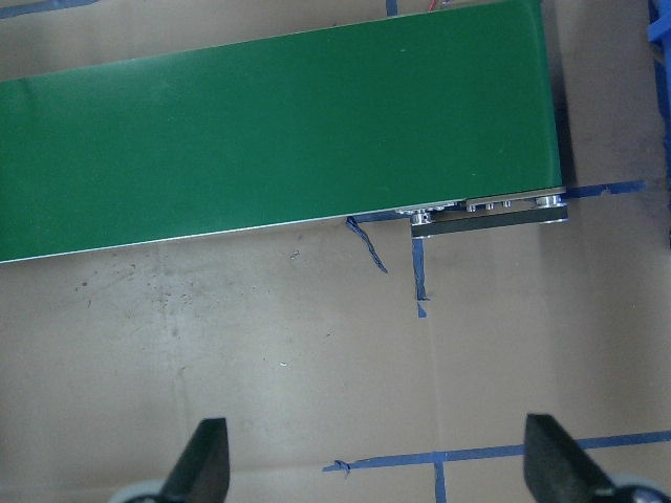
Question: How far is it from the spot at (x=215, y=92) over to the spot at (x=554, y=368), in m? Return JSON.
Answer: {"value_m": 0.395}

Question: What depth would a depth sensor at the camera report for the spot at (x=215, y=92), in m? Return JSON.
Answer: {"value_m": 0.399}

Question: How far apart, point to point, are the spot at (x=344, y=486) and the spot at (x=483, y=356), in m? Return JSON.
Answer: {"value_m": 0.187}

Question: How far back from the lens is the spot at (x=643, y=389), in m? Return JSON.
Answer: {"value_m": 0.461}

